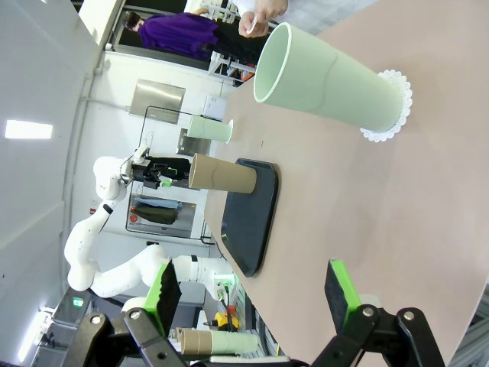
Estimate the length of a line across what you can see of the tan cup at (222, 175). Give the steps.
Physical size ≈ 6.8 cm
Edges: (220, 189), (226, 162)
Size in the image = √((226 - 220)² + (189 - 162)²) = 28 px
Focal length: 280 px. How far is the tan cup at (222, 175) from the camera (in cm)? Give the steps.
Distance = focal length · physical size / size in the image = 280 · 6.8 / 28 = 68.0 cm
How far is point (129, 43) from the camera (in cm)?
400.6
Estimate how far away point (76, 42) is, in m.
2.772
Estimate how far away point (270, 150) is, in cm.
64.6
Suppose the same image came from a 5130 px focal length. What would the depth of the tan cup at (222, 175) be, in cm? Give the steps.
Distance = focal length · physical size / size in the image = 5130 · 6.8 / 28 = 1245.9 cm
